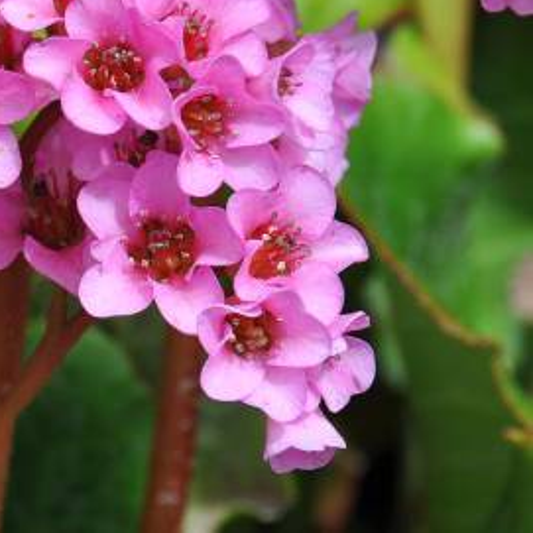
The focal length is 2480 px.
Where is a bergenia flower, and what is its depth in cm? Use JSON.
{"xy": [152, 244], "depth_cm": 28.3}
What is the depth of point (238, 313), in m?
0.28
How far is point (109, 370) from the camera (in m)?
0.40
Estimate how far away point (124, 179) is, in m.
0.28
